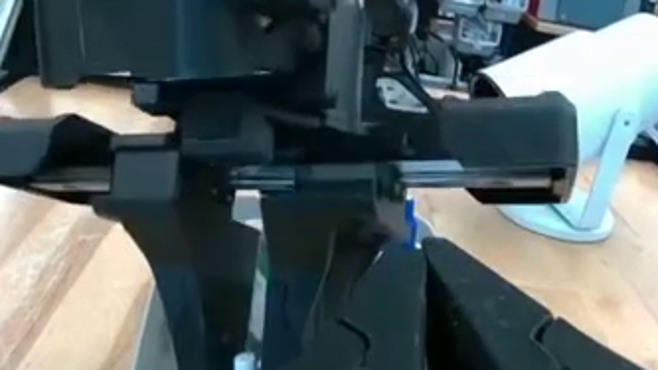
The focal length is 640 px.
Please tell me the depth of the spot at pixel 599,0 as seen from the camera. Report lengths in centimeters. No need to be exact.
210
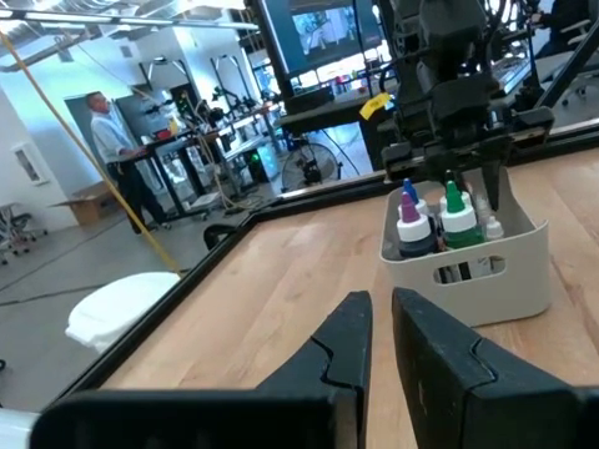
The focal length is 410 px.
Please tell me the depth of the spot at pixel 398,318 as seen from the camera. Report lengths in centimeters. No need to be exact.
9
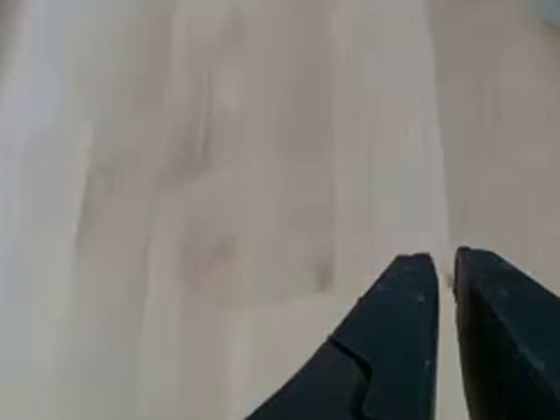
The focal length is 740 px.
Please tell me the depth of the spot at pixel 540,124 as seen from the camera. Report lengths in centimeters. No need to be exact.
26
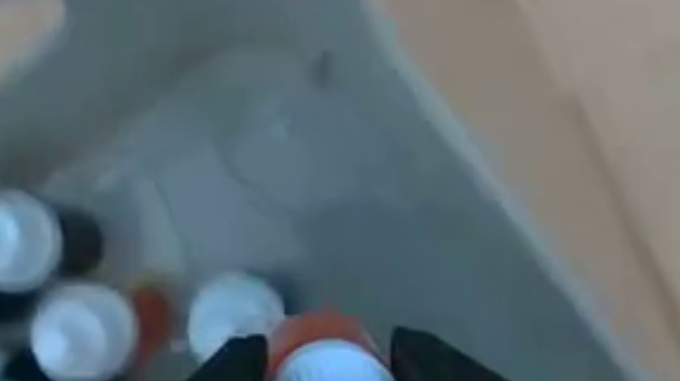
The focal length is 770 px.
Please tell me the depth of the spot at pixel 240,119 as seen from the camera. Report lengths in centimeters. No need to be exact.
19
